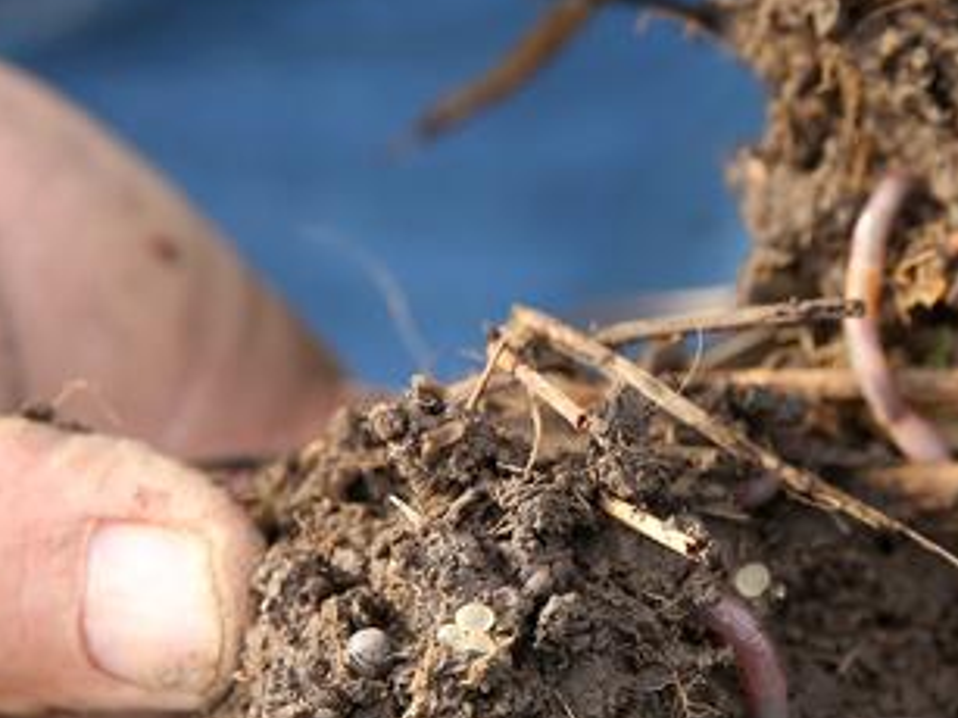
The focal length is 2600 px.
- What's the depth to the dried stem fragment at <803, 482>? Answer in millimetres. A rough figure will do. Answer in JSON.
- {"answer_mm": 230}
- Estimate depth: the pink earthworm at <869, 326>. Answer in millimetres. A rough figure will do. Answer in JSON.
- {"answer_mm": 243}
- How far off is the point at <850, 413> from whoever took this picture? Answer in millimetres. A rough figure will do. Answer in JSON.
- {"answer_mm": 250}
- Now find how far the pink earthworm at <869, 326> is from the dried stem fragment at <803, 482>. Answer in millimetres. A rough figure will do. Answer in JSON.
- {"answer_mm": 20}
- How far from the camera would you say the point at <391, 507> is? Answer in millimetres. A rough figure will do. Answer in JSON.
- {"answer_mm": 224}
- How long would a straight line from the point at <391, 507> to the point at <351, 594> be? Answer in millimetres. A rough figure will do. Answer in JSON.
- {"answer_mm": 11}
